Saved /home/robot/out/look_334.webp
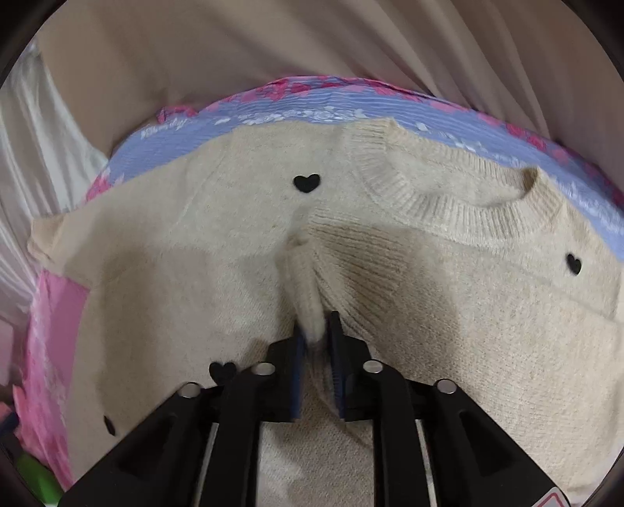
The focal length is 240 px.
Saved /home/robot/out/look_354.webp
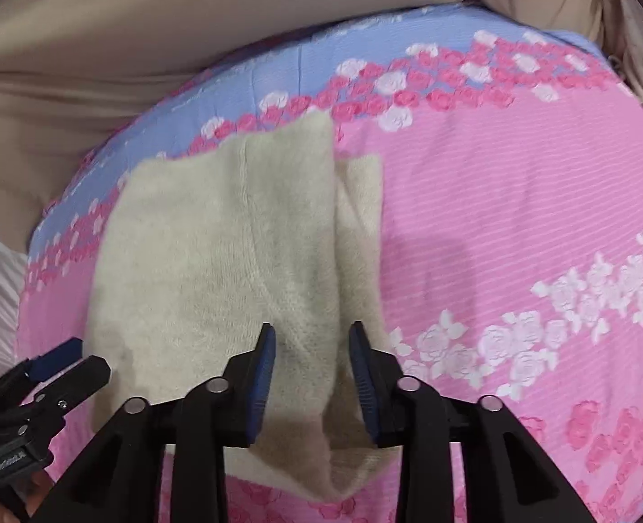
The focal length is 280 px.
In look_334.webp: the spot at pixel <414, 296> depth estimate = 12.0 centimeters.
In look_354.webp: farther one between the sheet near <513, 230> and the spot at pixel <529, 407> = The sheet near <513, 230>.
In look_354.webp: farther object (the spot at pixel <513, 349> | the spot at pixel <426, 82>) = The spot at pixel <426, 82>.
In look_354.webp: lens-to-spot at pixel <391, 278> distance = 23.4 centimeters.
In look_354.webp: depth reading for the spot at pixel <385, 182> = 25.7 centimeters.
